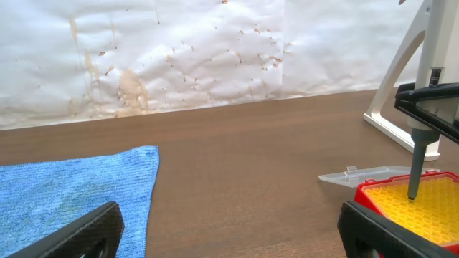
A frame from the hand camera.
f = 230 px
**Question:** Can you tell me the distance from the gripper's fingers to the blue cloth near (51, 190), in mm? Just the number.
**Answer:** 385

